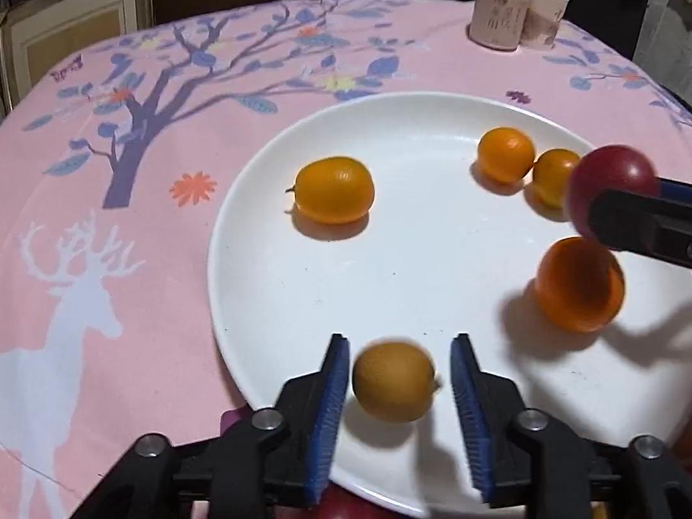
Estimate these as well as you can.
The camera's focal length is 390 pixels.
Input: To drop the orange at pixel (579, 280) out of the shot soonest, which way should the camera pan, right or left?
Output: left
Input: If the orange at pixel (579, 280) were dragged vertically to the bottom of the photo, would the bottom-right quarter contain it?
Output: yes
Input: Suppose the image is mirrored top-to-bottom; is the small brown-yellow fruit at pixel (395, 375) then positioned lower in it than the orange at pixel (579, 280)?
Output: no
